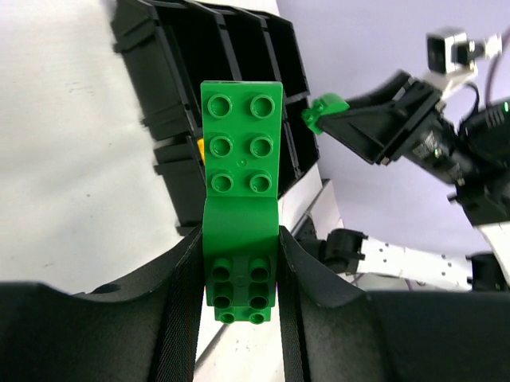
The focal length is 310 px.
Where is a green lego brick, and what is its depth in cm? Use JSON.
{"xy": [330, 103], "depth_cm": 34.5}
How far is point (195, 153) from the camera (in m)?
0.354
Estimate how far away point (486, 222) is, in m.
0.397
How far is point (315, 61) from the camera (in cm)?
76.3
